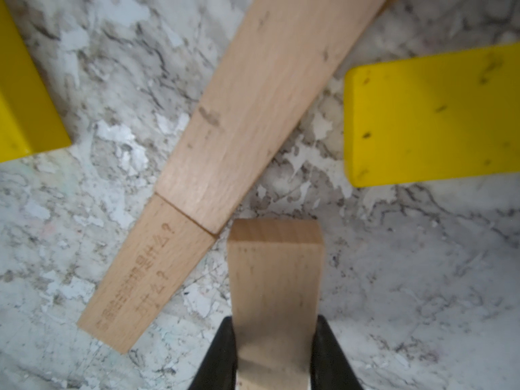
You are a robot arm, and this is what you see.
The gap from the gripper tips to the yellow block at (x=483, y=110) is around 10 centimetres.
